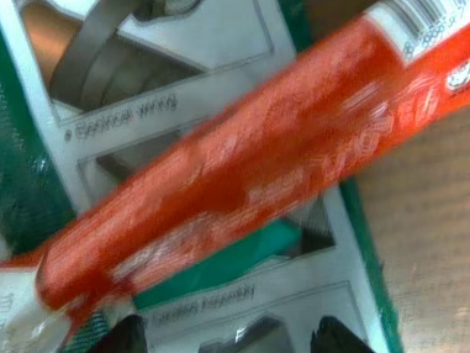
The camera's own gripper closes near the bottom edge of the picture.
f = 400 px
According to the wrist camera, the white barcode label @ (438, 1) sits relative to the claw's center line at 3 in up.
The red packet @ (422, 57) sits 3 in from the gripper's fingertips.
